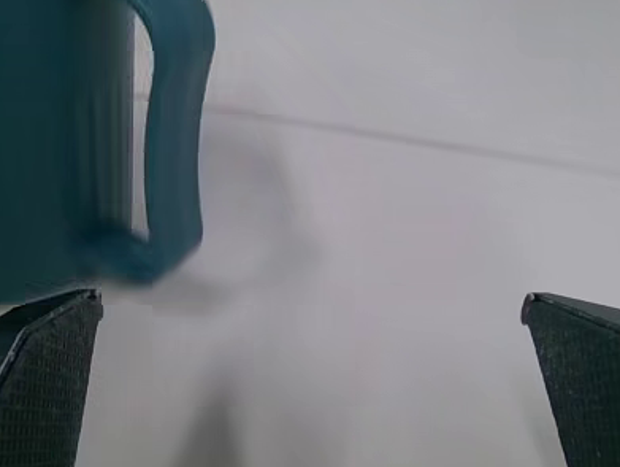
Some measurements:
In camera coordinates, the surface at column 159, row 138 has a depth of 0.140 m.
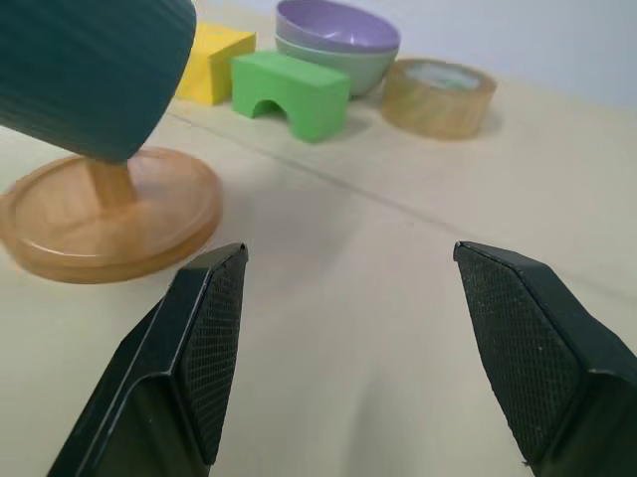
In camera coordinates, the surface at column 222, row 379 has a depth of 0.075 m.
